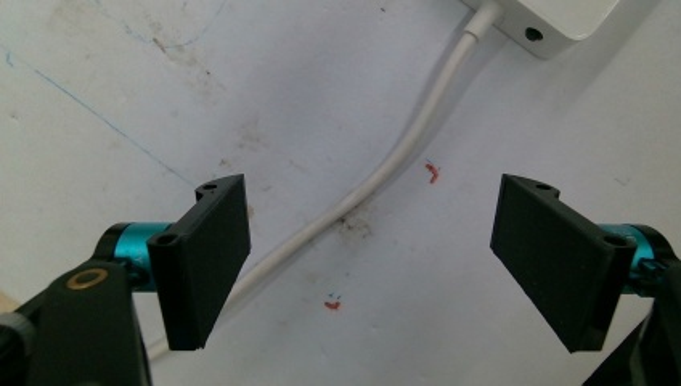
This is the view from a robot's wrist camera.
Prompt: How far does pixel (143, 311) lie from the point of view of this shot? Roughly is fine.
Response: 218 millimetres

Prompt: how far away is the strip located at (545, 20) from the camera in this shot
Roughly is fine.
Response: 157 millimetres

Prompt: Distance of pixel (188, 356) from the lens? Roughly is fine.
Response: 219 millimetres

